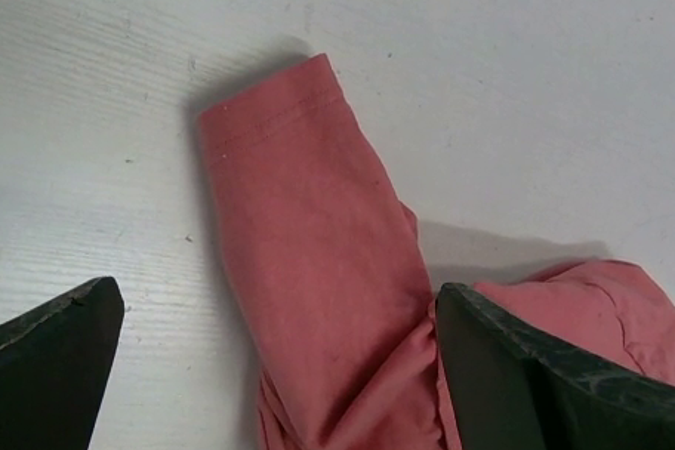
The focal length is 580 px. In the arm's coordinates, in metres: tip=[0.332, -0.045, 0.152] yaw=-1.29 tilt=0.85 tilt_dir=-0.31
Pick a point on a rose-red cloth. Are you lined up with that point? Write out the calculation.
Rose-red cloth: pixel (358, 438)
Where the gripper would land, going straight down: (127, 213)
Error right in the image ≈ 0.105 m
Error up in the image ≈ -0.128 m
Image right, in the arm's axes = (cos(yaw), sin(yaw)) = (cos(-1.29), sin(-1.29)) = (0.277, -0.961)
Image up, in the arm's axes = (-sin(yaw), cos(yaw)) = (0.961, 0.277)
Move = error right · image right + error up · image up = 0.105 · (0.277, -0.961) + (-0.128) · (0.961, 0.277) = (-0.094, -0.136) m
Goal = tip + move = (0.332, -0.045) + (-0.094, -0.136) = (0.238, -0.181) m
Distance to move = √((-0.094)² + (-0.136)²) = 0.165 m
Lined up (within 0.02 m)? 0.165 ≥ 0.02, so no
